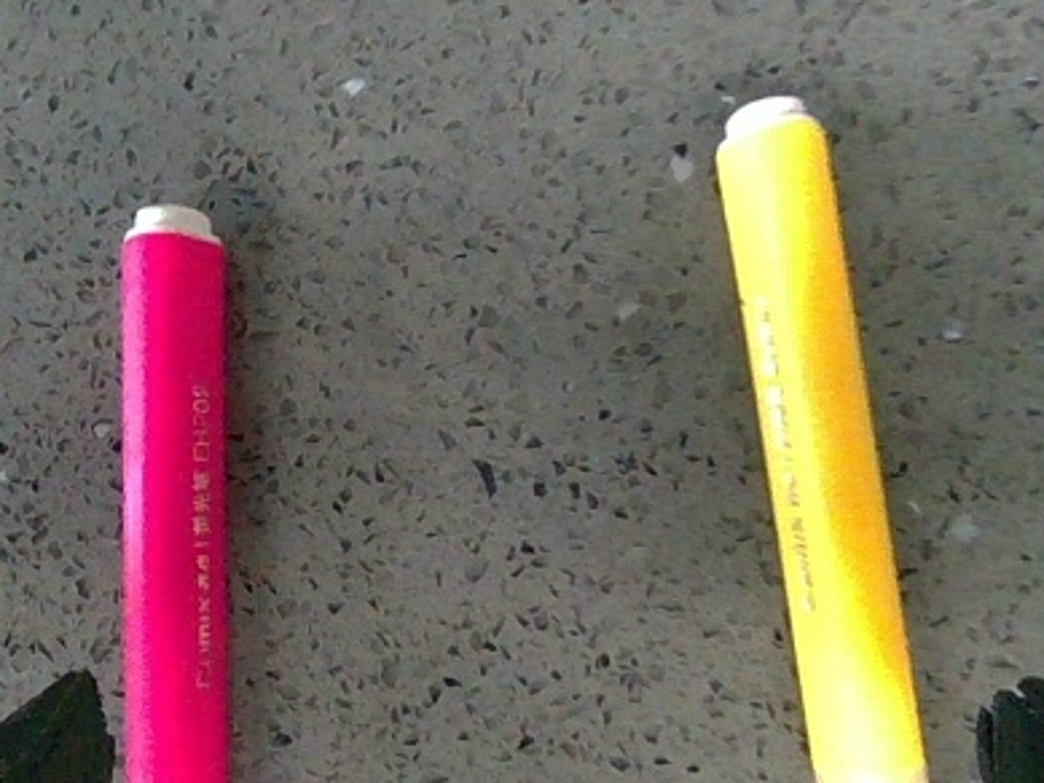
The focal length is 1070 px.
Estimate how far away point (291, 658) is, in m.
0.166
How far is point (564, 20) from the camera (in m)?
0.167
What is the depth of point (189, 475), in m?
0.159
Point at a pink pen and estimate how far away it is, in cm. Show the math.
Pixel: (173, 253)
Endpoints: (124, 653), (223, 652)
Apparent size = √((223 − 124)² + (653 − 652)²) = 99 px
Real size ≈ 1.4 cm
Depth = focal length × real size ÷ apparent size = 1070 × 1.4 ÷ 99 = 15.1 cm
